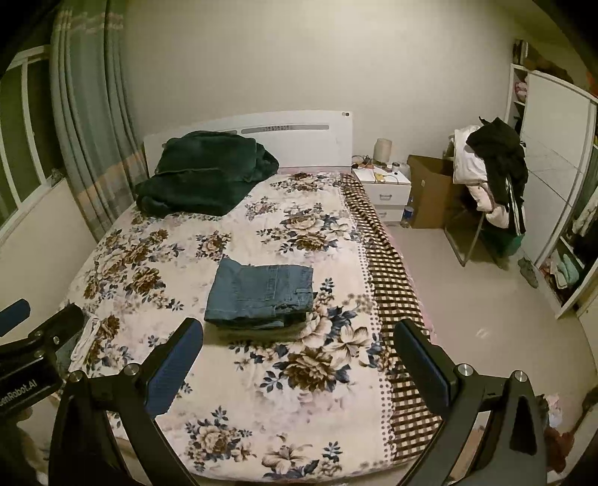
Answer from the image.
From the lens, the surface at column 203, row 165 is about 1.22 m away.
Of the pair the surface at column 445, row 223 and the surface at column 374, row 70, the one farther out is the surface at column 445, row 223.
Checking the surface at column 211, row 209 against the surface at column 397, row 415, the one with less depth is the surface at column 397, row 415.
The scene depth at the surface at column 223, row 348 is 0.65 m.
Going straight from the surface at column 374, row 70 to the surface at column 168, row 293 covers 1.86 m.
Measured in 3D, the distance from the surface at column 397, row 415 to the surface at column 211, row 209 is 1.23 m.
Looking through the camera, the surface at column 168, row 293 is about 0.78 m away.
